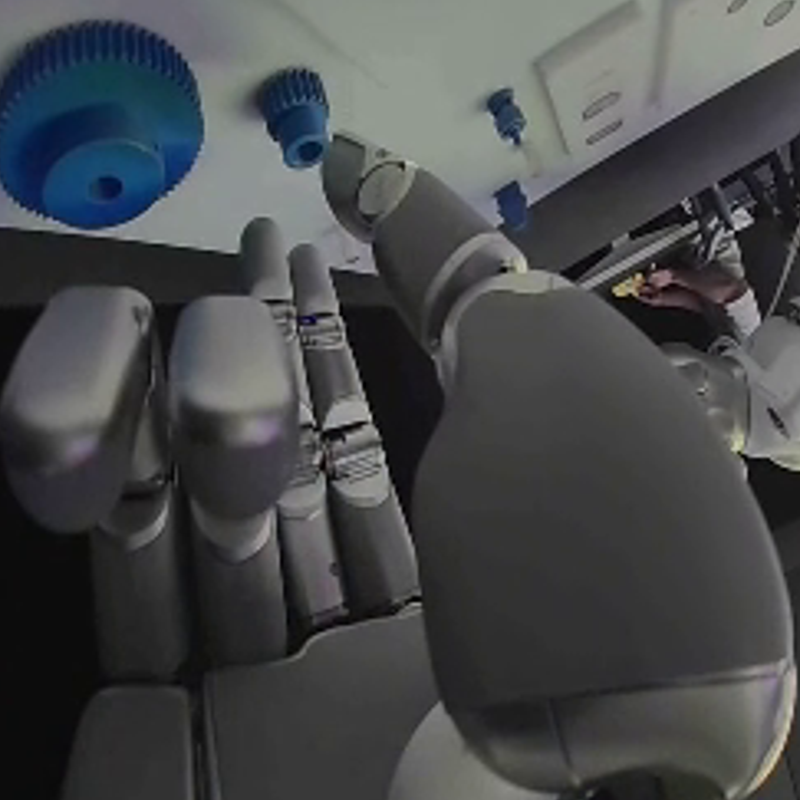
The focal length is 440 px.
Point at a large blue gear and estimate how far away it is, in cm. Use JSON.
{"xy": [97, 120], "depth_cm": 8.7}
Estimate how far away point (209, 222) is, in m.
0.179
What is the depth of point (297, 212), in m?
0.208
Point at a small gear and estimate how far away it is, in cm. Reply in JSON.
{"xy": [294, 106], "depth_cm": 12.8}
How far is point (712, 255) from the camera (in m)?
1.374
